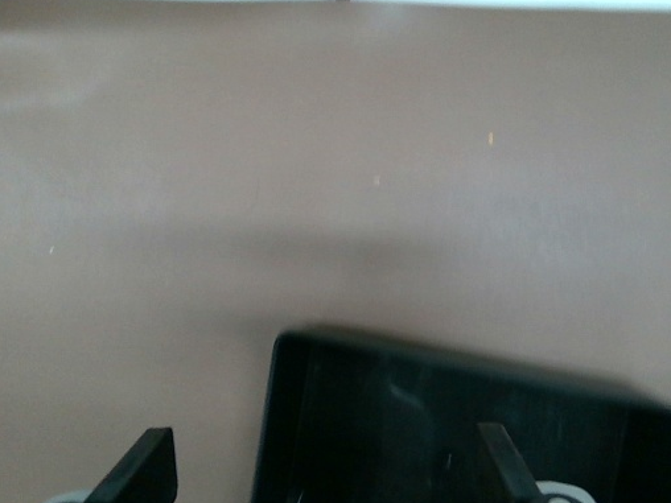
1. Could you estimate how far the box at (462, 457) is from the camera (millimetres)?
481 mm.
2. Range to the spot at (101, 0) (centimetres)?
55.4 cm.
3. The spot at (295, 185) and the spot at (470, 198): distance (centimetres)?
17.2 cm.
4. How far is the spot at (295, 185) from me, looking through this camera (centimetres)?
51.2 cm.
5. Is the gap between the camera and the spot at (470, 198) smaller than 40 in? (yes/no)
Yes.
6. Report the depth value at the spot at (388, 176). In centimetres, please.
49.2 cm.
